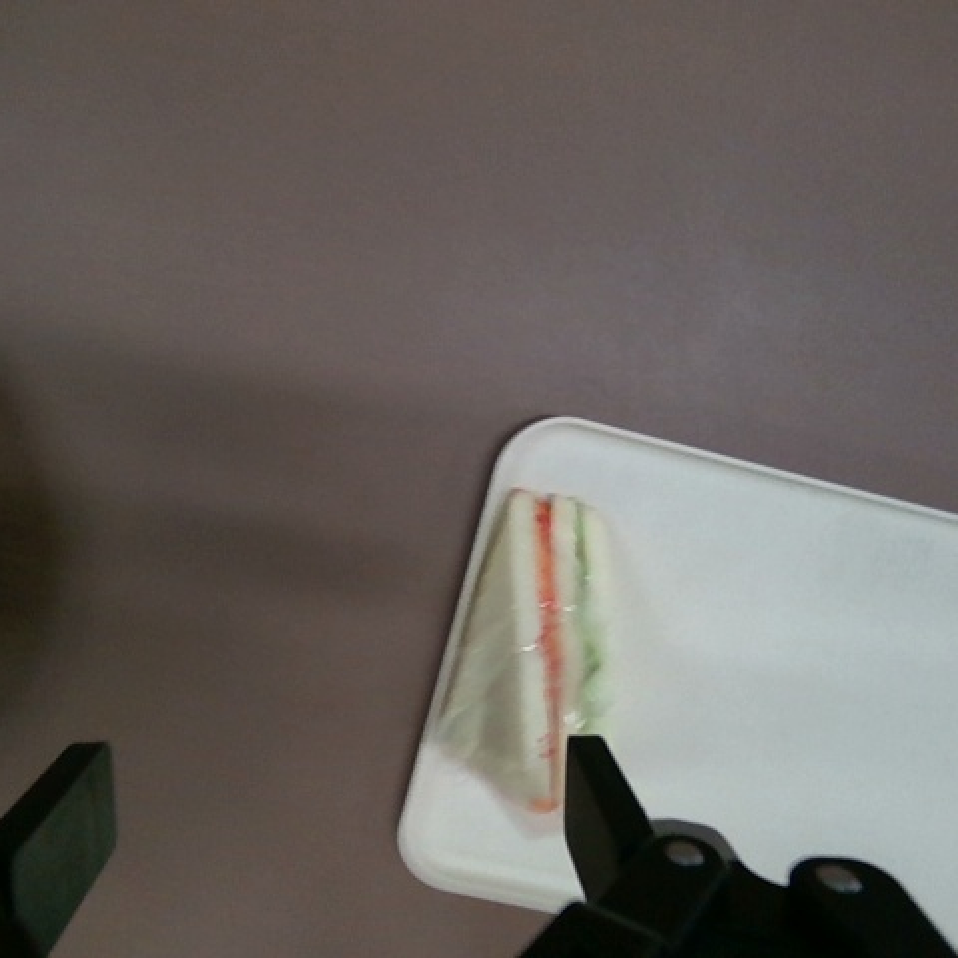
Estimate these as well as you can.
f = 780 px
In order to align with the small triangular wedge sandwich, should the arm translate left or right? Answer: right
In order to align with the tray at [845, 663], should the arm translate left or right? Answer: right
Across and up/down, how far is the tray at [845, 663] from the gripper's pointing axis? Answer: right by 0.224 m, down by 0.079 m
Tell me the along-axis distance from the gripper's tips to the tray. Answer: 0.231 m
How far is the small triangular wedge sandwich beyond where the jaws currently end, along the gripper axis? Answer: 0.228 m
